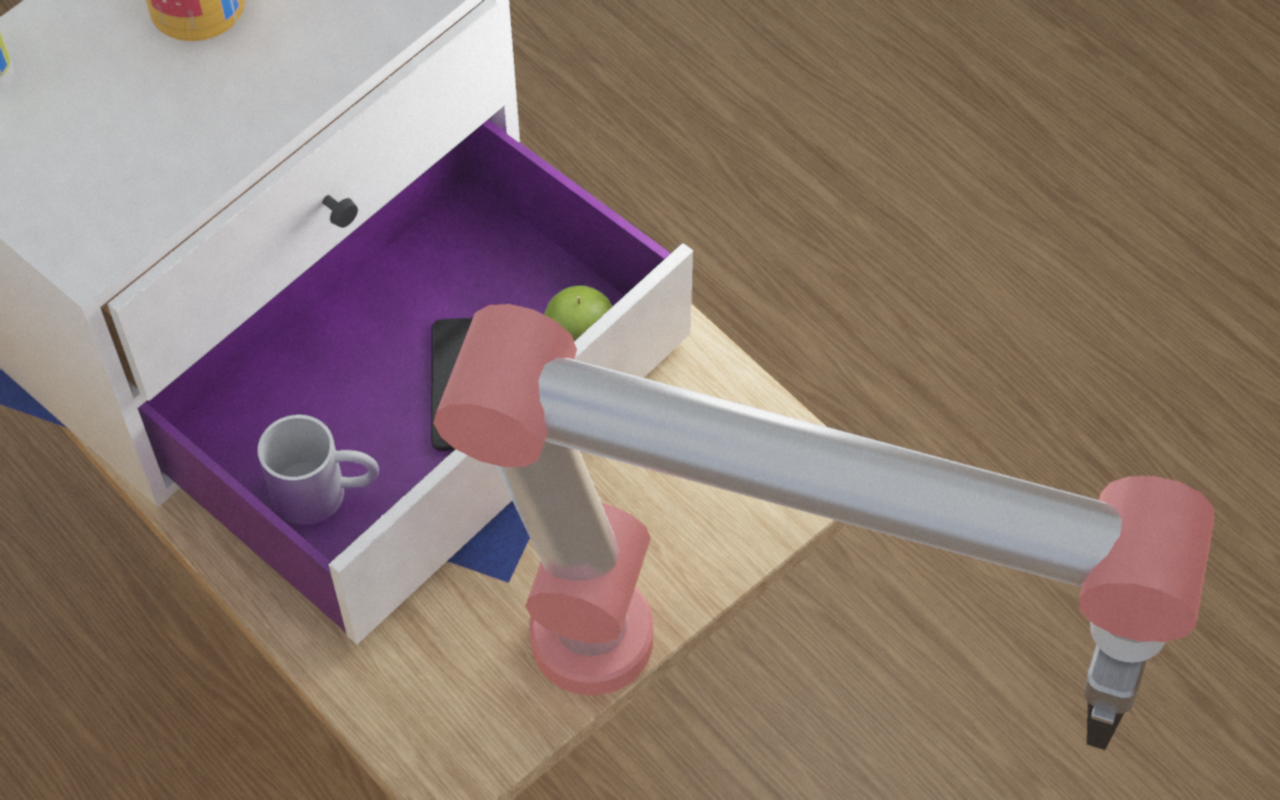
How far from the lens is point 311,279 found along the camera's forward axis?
2.159 m

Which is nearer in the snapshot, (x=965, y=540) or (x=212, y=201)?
(x=965, y=540)

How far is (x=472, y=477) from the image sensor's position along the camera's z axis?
1985mm

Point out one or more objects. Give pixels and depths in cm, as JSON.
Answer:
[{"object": "mug", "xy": [307, 469], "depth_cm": 209.6}]

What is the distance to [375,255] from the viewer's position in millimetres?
2226

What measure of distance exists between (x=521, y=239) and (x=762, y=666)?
70.7cm

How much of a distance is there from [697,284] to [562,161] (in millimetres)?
272

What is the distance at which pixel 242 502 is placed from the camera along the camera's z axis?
197.0 centimetres

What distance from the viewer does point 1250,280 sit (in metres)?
2.982

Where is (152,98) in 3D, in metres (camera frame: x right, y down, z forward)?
(-0.415, -0.257, 1.936)

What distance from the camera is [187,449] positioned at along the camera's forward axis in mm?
1985

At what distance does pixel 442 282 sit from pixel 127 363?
37.8 centimetres

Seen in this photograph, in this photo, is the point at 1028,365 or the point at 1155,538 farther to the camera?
the point at 1028,365

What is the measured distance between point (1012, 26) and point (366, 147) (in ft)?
4.853

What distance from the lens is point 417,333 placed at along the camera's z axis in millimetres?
2180

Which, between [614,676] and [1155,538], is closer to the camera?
[1155,538]

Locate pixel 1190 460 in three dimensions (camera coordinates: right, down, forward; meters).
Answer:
(0.688, 0.076, 2.839)

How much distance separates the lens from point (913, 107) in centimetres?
313.7
